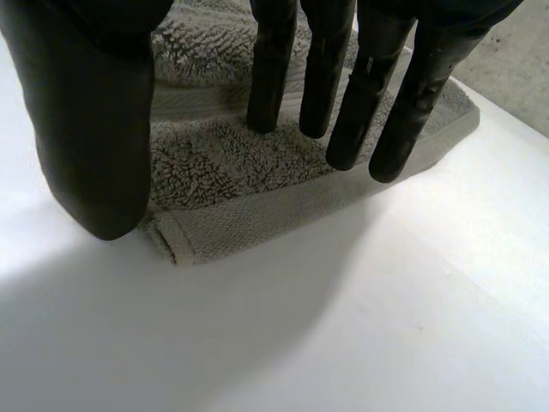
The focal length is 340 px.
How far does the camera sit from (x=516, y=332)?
150 millimetres

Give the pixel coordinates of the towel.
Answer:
(214, 171)

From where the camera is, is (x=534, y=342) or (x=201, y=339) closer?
(x=201, y=339)

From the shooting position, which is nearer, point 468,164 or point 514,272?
point 514,272

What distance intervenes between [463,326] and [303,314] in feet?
0.246

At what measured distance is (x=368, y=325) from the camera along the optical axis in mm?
120

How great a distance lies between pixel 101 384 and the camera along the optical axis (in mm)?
81

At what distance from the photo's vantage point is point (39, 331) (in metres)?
0.083

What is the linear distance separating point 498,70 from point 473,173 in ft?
1.368

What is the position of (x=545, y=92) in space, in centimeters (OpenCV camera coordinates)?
(43.4, -17.6, 53.1)

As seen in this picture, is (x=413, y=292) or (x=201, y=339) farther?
(x=413, y=292)

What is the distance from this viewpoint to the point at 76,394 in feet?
0.257

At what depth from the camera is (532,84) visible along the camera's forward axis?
1.762ft

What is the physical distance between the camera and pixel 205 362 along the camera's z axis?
0.092 m

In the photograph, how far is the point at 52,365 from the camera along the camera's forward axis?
80 mm

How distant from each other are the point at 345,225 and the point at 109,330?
0.329 feet

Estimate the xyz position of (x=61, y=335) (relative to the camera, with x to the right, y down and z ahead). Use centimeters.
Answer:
(-5.3, 3.3, 8.4)
